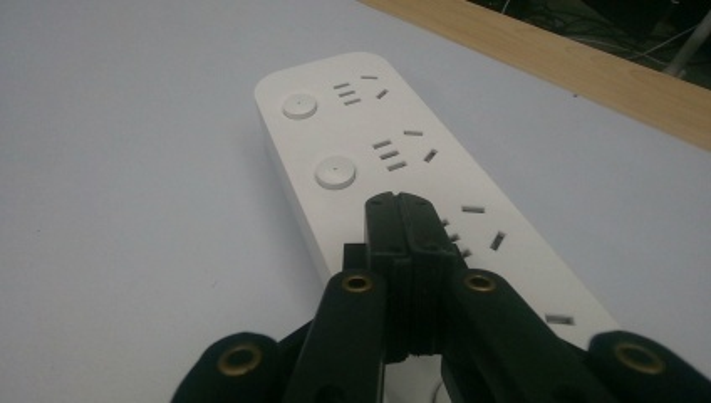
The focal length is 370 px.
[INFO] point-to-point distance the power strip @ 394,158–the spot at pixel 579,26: 184.2 cm.
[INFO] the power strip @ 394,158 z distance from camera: 14.0 cm.
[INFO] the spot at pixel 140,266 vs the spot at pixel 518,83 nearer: The spot at pixel 140,266.
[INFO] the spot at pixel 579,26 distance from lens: 154.4 cm.
